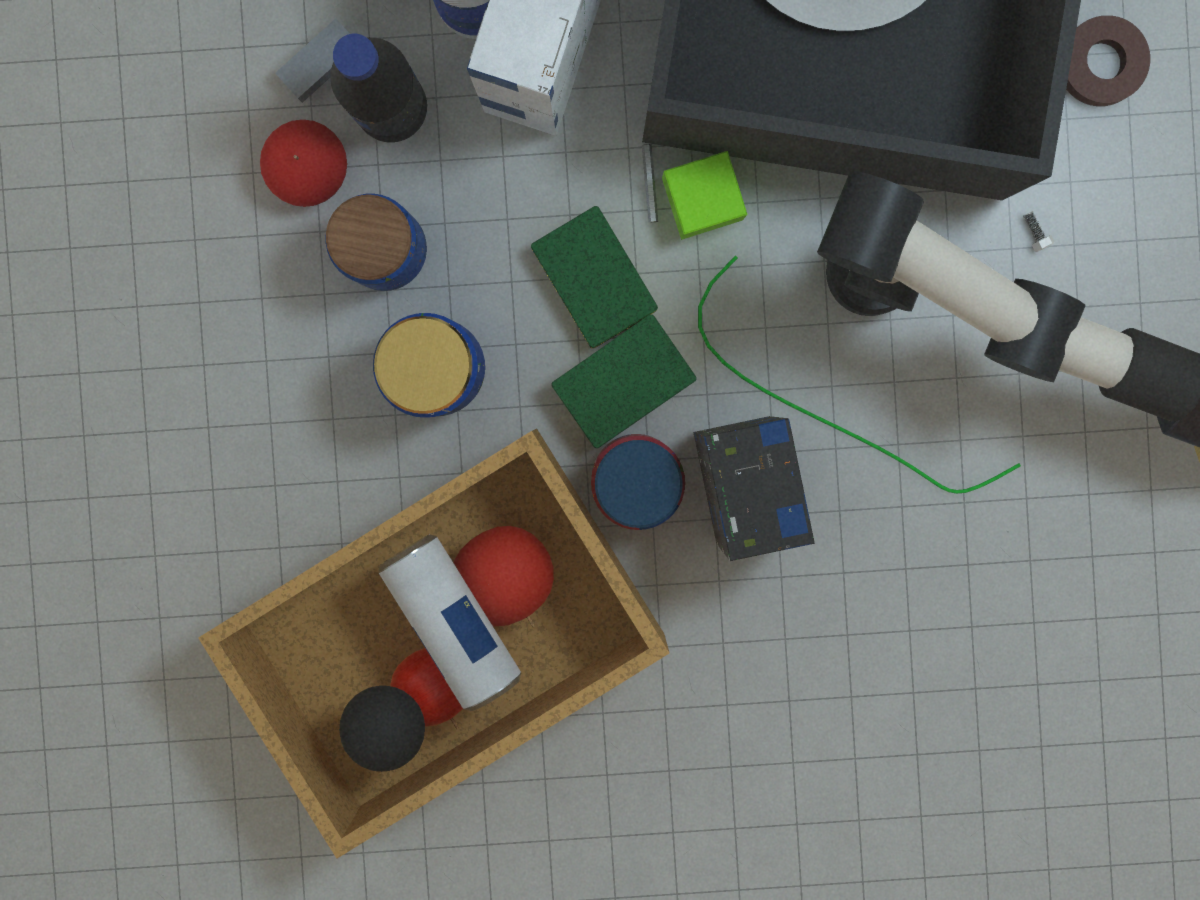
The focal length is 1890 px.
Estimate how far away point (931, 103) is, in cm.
155.1
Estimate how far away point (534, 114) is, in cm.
146.9
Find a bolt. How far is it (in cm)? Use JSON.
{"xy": [1038, 233], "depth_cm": 154.7}
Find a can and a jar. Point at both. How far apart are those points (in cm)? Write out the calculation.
Can: at (450, 623), depth ≈ 144.9 cm
Jar: at (376, 242), depth ≈ 144.1 cm
Gap in the image plane ≈ 29.6 cm
Depth gap = 144.9 − 144.1 = 0.8 cm
Distance = √(gap in the image plane² + depth gap²) = √(29.6² + 0.8²) = 29.6 cm
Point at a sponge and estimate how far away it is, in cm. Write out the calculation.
Position in the image: (594, 277)
Opposite edges: (563, 224), (625, 329)
Span in pixels = √((625 − 563)² + (329 − 224)²) = 122 px
Physical span ≈ 9.8 cm
Distance = focal length × physical span / span in pixels = 1890 × 9.8 / 122 = 151.8 cm
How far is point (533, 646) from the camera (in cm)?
156.4
